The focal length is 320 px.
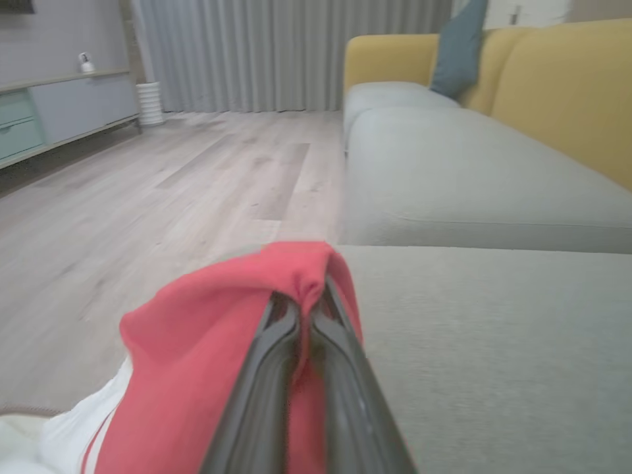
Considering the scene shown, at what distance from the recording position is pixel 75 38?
2.340 m

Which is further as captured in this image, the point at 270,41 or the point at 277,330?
the point at 270,41

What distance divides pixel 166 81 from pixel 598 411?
419.7cm

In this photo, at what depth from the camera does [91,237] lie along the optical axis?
119.3 centimetres

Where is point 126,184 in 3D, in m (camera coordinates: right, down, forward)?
(-1.008, -0.283, 1.673)

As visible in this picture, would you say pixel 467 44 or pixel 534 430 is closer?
pixel 534 430

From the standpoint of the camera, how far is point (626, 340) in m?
0.270

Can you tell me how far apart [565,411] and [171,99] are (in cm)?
418.4

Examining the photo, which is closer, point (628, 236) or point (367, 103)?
point (628, 236)

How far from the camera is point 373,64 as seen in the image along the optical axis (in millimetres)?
2524

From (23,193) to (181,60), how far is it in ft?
8.034

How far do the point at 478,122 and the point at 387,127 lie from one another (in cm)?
35.7

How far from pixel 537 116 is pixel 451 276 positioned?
1029mm

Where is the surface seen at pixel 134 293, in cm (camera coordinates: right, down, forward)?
(-53.0, 16.6, 90.6)

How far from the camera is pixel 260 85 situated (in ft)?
11.454

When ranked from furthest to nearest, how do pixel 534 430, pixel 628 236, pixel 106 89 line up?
pixel 106 89
pixel 628 236
pixel 534 430

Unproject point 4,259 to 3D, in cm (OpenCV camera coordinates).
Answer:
(-111.3, 7.7, 106.6)

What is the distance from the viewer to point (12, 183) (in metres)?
1.721

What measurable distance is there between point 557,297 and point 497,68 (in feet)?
4.804

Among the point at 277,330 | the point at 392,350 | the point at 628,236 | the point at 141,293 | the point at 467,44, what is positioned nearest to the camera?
the point at 277,330

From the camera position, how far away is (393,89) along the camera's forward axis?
1973 mm

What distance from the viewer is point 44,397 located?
24.35 inches

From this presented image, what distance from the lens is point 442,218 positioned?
0.577m
